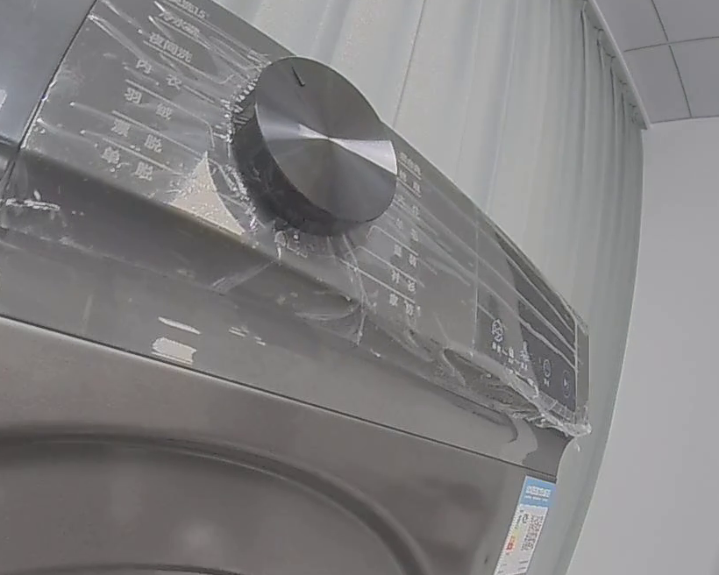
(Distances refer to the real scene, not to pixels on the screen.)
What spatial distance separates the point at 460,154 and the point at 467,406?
1078 mm

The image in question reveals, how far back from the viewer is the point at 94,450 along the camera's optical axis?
11.2cm

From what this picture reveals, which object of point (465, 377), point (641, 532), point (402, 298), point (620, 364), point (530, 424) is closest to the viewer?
point (402, 298)

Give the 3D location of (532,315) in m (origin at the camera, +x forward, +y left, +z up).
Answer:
(0.275, -0.105, -0.014)

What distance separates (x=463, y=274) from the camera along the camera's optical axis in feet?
0.720

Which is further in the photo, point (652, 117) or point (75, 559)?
point (652, 117)

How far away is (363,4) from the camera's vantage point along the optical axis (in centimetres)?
101.3

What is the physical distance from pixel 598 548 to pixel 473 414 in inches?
94.03

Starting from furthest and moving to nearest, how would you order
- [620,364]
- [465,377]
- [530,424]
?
[620,364] > [530,424] > [465,377]

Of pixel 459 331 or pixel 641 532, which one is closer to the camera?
pixel 459 331

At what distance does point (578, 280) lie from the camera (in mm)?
1764

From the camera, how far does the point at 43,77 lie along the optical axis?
0.319 feet

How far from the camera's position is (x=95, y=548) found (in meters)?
0.111

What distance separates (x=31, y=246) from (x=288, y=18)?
36.26 inches

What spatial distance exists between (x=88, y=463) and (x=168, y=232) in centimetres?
7.2

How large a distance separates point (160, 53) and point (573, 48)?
7.549 ft

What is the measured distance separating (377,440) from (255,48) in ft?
0.507

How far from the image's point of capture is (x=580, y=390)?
32.4 centimetres

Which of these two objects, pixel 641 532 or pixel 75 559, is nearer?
pixel 75 559

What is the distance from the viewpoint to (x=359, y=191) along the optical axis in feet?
0.498

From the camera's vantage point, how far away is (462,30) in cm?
128.0

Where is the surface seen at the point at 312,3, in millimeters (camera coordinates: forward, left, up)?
(904, 75, 593)

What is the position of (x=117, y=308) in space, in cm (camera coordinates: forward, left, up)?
(11.2, 6.4, -0.3)
